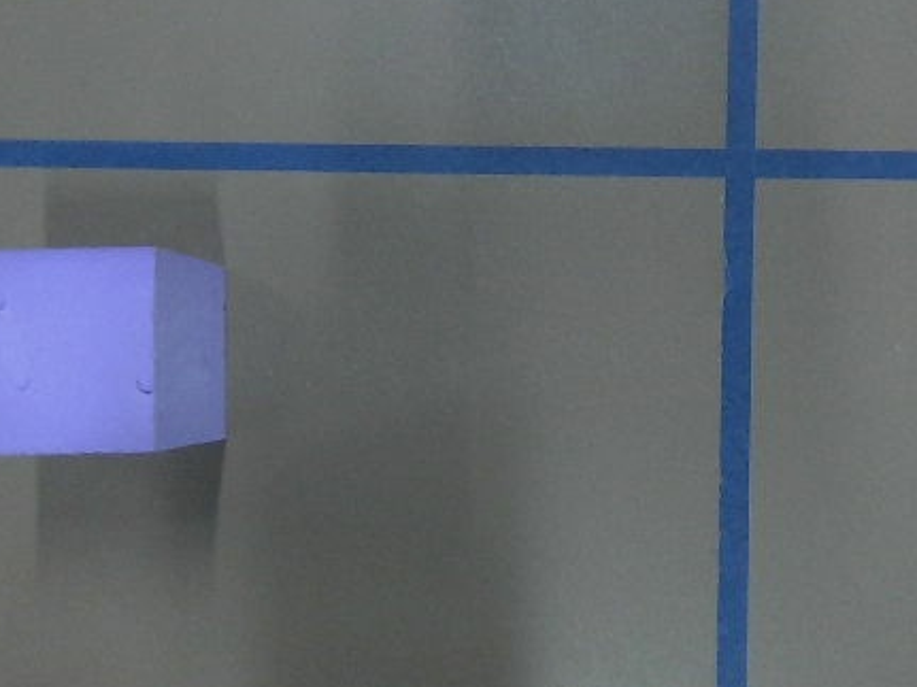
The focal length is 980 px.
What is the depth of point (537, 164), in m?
0.313
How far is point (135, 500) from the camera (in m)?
0.310
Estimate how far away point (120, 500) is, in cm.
31.0
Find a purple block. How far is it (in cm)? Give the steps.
Location: (88, 347)
Endpoints: (87, 249), (87, 451)
Size in the image = 451 - 249 = 202 px
Physical size ≈ 5.2 cm
Distance = focal length · physical size / size in the image = 980 · 5.2 / 202 = 25.2 cm
